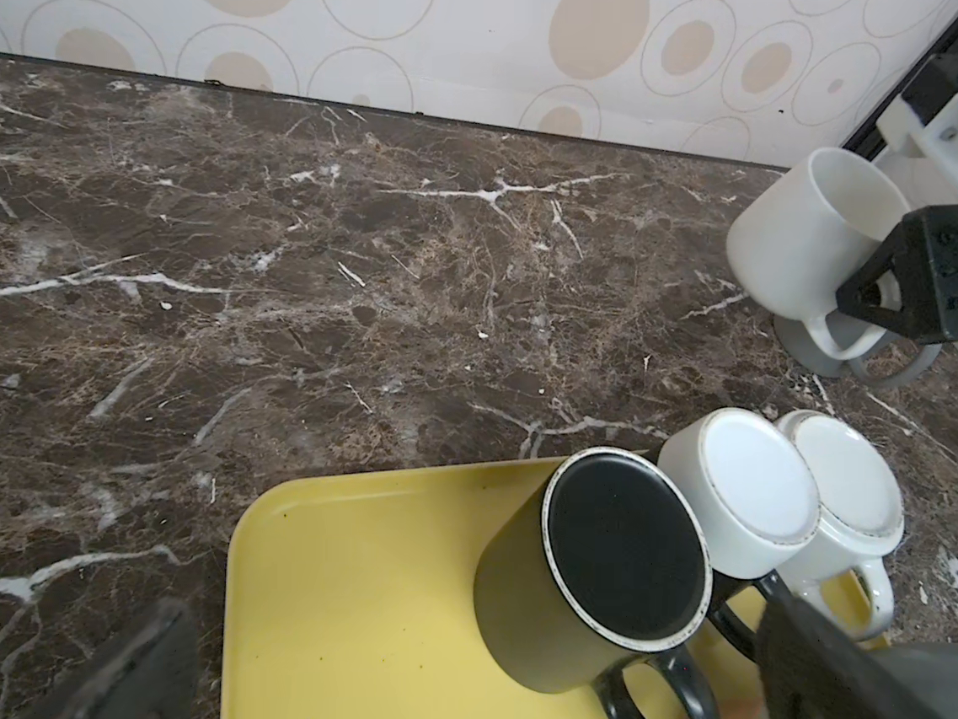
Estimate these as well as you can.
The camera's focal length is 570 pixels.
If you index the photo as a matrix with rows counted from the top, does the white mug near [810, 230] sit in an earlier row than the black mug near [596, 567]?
yes
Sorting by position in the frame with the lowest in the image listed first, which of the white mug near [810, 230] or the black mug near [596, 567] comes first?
the black mug
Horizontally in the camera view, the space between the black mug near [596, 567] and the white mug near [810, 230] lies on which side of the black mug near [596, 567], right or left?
right
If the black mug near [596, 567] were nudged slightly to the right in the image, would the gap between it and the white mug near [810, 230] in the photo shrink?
yes
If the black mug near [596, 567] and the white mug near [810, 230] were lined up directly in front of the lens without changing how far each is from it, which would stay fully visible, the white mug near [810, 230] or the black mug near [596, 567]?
the black mug
